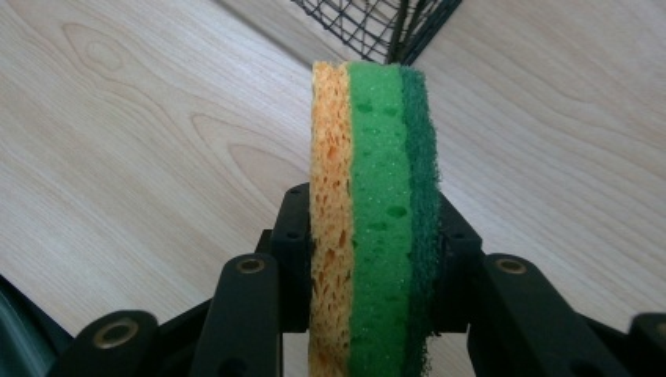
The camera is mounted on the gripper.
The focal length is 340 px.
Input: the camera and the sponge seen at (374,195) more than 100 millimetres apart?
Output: Nope.
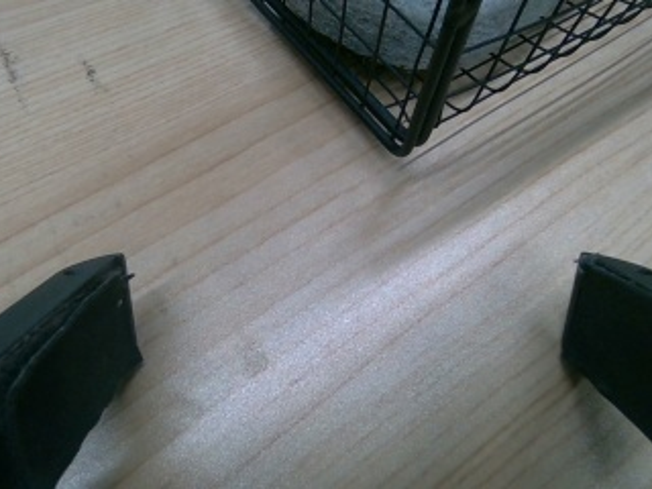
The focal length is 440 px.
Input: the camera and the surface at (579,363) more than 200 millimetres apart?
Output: Nope.
